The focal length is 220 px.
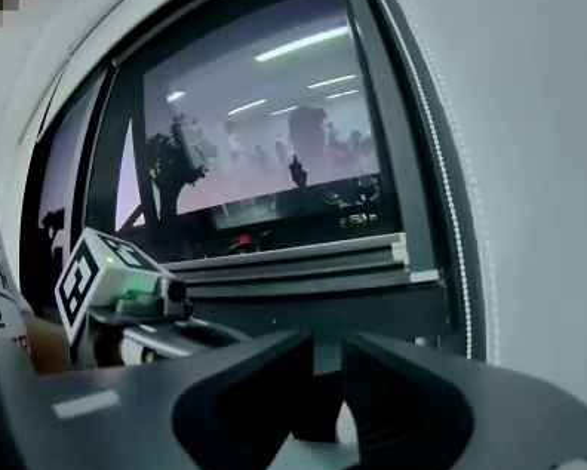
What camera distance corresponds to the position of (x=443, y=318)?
0.752 feet

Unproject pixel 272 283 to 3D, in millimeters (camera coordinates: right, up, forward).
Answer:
(-30, -67, 305)

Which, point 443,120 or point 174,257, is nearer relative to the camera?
point 443,120

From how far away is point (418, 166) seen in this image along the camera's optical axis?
0.24 m

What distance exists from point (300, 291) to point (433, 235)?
0.18 m

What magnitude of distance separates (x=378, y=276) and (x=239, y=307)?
8.19 inches

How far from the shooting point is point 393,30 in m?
0.23

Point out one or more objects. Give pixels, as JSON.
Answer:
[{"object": "beaded cord", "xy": [448, 192]}]

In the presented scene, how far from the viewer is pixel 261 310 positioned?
318 mm

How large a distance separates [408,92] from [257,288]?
1.104 ft

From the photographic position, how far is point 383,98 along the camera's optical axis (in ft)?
0.85

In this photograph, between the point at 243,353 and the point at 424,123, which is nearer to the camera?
the point at 243,353

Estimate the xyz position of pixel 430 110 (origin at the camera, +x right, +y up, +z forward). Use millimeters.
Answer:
(158, 148, 211)

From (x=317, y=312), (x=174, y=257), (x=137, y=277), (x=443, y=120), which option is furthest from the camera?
(x=174, y=257)

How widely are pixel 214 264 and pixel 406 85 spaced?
0.38 meters

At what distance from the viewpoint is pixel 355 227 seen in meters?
0.30

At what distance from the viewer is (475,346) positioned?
0.18 metres

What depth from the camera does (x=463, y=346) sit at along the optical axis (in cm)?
18.4
